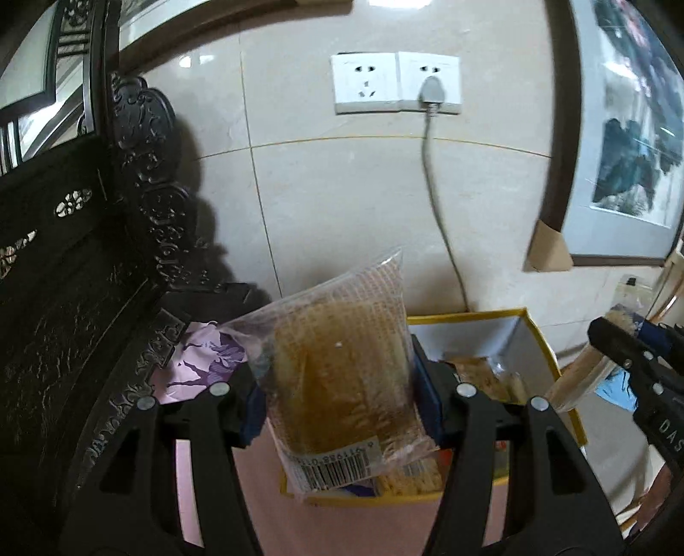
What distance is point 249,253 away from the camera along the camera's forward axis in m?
0.452

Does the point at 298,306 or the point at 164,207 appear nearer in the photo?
the point at 298,306

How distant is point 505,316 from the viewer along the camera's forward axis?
324 millimetres

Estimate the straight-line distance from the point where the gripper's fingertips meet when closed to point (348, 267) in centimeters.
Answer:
32.4

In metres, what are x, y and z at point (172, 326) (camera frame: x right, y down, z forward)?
(-0.304, 0.098, 0.396)

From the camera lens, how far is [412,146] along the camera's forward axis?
0.325 meters

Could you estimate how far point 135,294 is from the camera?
1.119 feet

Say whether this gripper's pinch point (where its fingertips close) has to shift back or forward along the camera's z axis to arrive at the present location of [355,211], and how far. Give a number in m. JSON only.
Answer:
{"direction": "forward", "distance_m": 0.260}

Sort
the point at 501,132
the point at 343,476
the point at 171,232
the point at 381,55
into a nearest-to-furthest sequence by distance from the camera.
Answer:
1. the point at 343,476
2. the point at 381,55
3. the point at 501,132
4. the point at 171,232

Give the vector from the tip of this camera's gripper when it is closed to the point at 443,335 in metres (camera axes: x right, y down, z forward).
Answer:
(0.148, 0.057, 0.220)

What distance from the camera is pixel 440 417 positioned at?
0.068m

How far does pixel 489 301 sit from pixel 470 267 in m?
0.107

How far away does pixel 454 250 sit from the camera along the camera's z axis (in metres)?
0.415

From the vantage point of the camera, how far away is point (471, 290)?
1.507 ft

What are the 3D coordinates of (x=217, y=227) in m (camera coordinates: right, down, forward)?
(-0.219, -0.079, 0.425)

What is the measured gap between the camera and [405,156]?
334mm

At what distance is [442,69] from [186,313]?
1.888 feet

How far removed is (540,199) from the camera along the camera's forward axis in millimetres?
338

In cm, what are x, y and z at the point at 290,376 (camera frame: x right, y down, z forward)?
(-1.8, 3.8, 8.8)

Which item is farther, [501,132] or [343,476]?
[501,132]

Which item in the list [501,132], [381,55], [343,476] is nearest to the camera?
[343,476]

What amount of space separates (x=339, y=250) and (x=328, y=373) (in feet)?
1.155

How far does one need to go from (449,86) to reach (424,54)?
0.055 metres

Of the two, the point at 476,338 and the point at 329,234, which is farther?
the point at 329,234

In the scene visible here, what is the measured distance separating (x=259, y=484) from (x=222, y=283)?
317 millimetres

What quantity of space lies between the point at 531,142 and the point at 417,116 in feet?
0.626

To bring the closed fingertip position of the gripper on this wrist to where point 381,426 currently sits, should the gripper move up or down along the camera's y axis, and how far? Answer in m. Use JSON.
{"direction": "down", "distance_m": 0.026}
